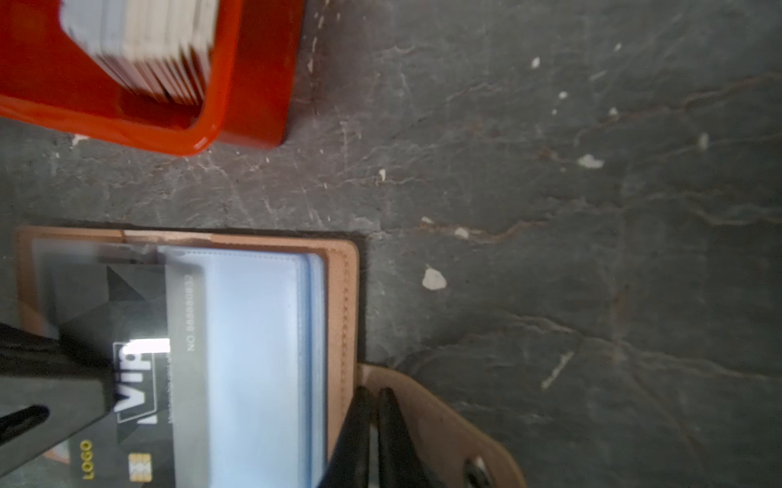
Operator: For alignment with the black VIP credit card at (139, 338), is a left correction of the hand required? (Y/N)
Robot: Y
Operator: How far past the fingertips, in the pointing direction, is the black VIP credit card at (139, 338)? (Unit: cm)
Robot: 1.7 cm
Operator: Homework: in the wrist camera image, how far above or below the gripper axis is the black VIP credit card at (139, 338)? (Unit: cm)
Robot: up: 1.1 cm
